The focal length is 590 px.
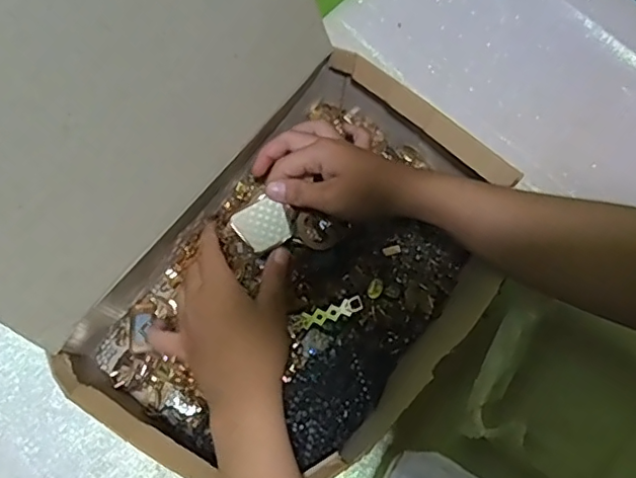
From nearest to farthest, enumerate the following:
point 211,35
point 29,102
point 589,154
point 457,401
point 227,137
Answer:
point 29,102 → point 211,35 → point 227,137 → point 457,401 → point 589,154

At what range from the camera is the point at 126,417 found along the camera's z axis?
0.396m

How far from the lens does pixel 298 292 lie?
491 millimetres

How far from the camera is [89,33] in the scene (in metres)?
0.338

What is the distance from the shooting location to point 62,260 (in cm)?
38.4

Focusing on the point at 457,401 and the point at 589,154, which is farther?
the point at 589,154

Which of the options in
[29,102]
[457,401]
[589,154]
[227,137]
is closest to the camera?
[29,102]

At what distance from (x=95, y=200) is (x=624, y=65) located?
523 millimetres

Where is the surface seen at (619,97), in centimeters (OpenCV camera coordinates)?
(30.0, -14.1, 58.4)

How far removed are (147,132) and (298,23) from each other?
14.2 centimetres

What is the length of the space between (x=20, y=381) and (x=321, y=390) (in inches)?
10.28

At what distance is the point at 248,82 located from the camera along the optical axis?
17.09 inches

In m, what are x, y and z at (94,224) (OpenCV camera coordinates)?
(-0.149, -0.010, 0.390)

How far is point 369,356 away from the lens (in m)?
0.474

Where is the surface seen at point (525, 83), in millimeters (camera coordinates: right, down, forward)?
(210, -158, 595)

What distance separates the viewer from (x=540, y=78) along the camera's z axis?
0.596 metres

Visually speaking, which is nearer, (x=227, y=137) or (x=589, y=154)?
(x=227, y=137)

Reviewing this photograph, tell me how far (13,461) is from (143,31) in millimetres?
364

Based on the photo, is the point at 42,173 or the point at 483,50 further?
the point at 483,50

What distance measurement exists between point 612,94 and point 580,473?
36.1 centimetres

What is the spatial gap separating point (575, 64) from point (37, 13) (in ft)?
1.658

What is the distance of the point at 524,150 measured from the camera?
58.0cm

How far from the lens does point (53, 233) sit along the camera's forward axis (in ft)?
1.228
